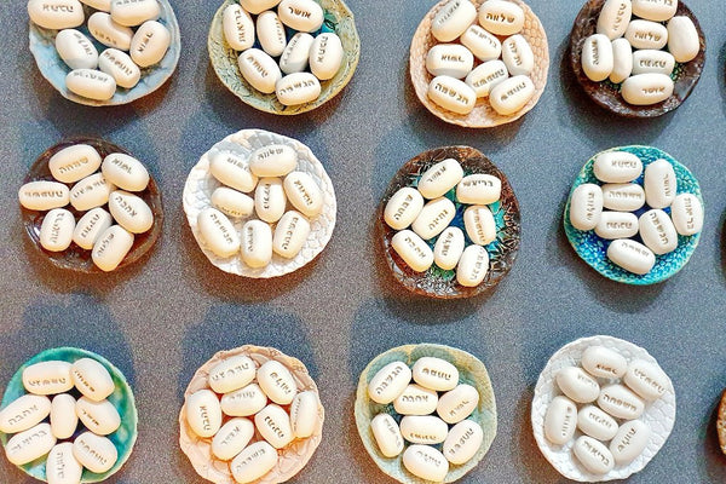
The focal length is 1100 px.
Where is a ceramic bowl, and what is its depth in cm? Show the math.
Position in the image: (209, 184)
Edge pixels: (196, 165), (327, 242)
Span in pixels = √((327 − 196)² + (242 − 165)²) = 152 px
Real span ≈ 10.0 cm
Distance from the camera = focal length × real span / span in pixels = 1100 × 10.0 / 152 = 72.4 cm
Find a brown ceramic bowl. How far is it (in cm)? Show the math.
Position in the image: (495, 248)
Edge pixels: (450, 298), (461, 147)
Span in pixels = √((461 − 450)² + (298 − 147)²) = 151 px
Real span ≈ 10.1 cm
Distance from the camera = focal length × real span / span in pixels = 1100 × 10.1 / 151 = 73.6 cm
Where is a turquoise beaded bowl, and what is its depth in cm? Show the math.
Position in the image: (600, 246)
Edge pixels: (606, 276), (669, 155)
Span in pixels = √((669 − 606)² + (276 − 155)²) = 136 px
Real span ≈ 9.2 cm
Distance from the camera = focal length × real span / span in pixels = 1100 × 9.2 / 136 = 74.4 cm
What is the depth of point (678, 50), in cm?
74.1
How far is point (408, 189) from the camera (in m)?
0.726
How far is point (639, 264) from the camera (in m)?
0.734
